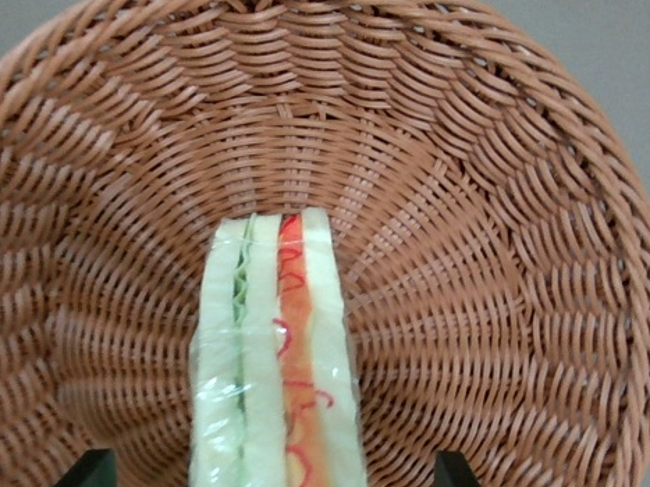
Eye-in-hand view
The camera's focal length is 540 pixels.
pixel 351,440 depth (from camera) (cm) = 15.6
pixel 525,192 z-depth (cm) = 22.0
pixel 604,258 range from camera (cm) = 20.5
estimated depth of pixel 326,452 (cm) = 14.9
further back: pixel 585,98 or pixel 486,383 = pixel 486,383
